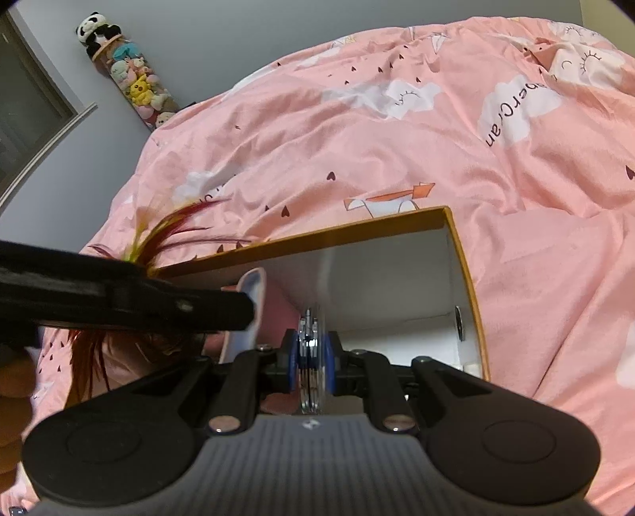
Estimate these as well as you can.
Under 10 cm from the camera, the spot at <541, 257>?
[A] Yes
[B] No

[B] No

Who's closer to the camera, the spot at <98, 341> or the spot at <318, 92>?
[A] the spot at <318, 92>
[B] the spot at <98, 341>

[B] the spot at <98, 341>

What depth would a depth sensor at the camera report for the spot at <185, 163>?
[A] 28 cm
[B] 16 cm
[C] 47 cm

[C] 47 cm

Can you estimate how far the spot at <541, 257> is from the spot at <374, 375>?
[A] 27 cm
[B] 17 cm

[B] 17 cm

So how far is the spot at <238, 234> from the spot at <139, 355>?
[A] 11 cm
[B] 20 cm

[B] 20 cm

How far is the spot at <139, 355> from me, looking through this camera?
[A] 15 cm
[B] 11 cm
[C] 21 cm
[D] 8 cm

[C] 21 cm

